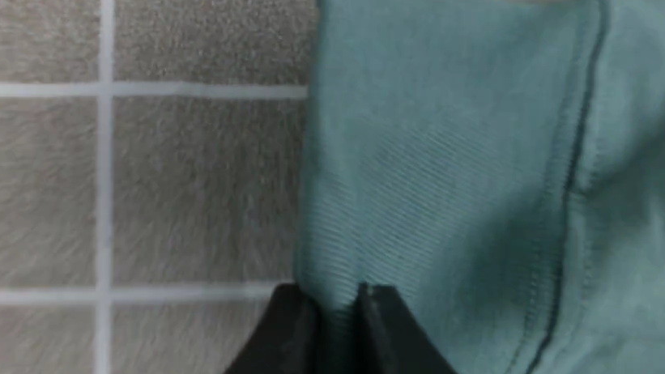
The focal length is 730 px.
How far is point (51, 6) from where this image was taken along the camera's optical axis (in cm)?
12.7

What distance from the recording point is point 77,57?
0.127 meters

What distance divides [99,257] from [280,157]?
36 mm

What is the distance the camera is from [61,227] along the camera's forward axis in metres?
0.126

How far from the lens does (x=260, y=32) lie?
129 millimetres

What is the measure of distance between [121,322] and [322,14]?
65 millimetres

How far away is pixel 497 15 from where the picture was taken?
129mm

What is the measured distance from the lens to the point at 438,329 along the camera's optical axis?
122mm

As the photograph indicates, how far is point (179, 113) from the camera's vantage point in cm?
12.7

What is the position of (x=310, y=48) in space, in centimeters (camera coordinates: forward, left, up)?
(12.9, 0.4, 2.5)

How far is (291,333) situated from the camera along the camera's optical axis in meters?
0.097

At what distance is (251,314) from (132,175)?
0.104ft

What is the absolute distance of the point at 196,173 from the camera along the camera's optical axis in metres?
0.127

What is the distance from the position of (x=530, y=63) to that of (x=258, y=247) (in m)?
0.057

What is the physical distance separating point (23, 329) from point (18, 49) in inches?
1.90

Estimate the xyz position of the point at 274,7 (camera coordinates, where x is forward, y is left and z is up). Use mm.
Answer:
(129, 10, 32)

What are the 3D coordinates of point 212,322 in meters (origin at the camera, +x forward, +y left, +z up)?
(0.126, 0.021, -0.023)
